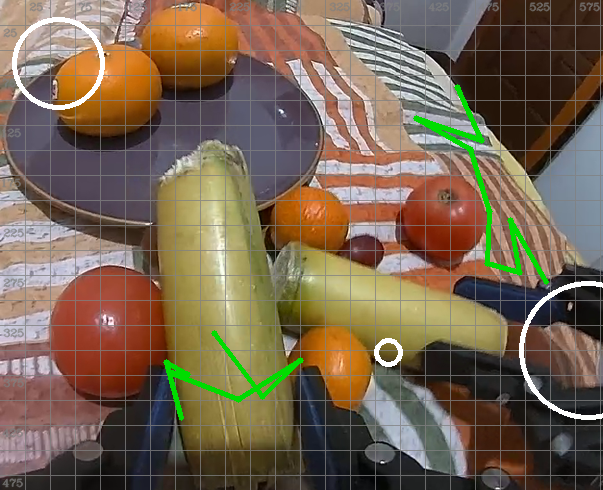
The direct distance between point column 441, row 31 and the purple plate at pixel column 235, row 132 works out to 2.172 metres.
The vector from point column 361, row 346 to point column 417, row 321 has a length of 0.028 metres.
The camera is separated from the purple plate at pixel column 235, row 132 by 0.233 metres.
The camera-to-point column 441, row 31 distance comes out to 1.887 metres.
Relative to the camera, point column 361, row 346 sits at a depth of 0.141 metres.
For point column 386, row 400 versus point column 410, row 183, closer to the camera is point column 386, row 400.
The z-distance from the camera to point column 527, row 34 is 1.547 metres.
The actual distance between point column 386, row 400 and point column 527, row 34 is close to 2.122 metres.
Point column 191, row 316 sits 0.107 metres from the camera.
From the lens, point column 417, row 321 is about 0.152 metres away.
